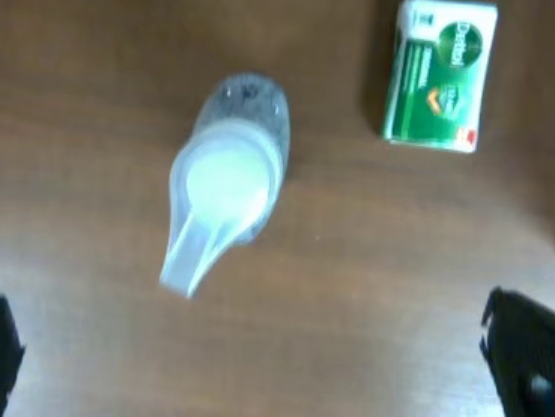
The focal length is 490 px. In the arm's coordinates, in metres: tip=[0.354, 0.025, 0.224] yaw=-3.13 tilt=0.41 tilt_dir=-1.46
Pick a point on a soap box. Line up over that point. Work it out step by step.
Soap box: at (444, 26)
Spot straight below the gripper: (269, 179)
Offset right in the picture ~ 0.104 m
Offset up in the picture ~ 0.097 m
Picture right, in the arm's axes = (cos(yaw), sin(yaw)) = (cos(-3.13), sin(-3.13)) = (-1.000, -0.012)
Picture up, in the arm's axes = (-sin(yaw), cos(yaw)) = (0.012, -1.000)
Move = offset right * picture right + offset up * picture up = 0.104 * (-1.000, -0.012) + 0.097 * (0.012, -1.000) = (-0.103, -0.098) m
Goal = tip + move = (0.354, 0.025) + (-0.103, -0.098) = (0.251, -0.073) m
Length of the move = sqrt((-0.103)**2 + (-0.098)**2) = 0.142 m
Lined up to begin with (within 0.02 m)? 0.142 >= 0.02, so no
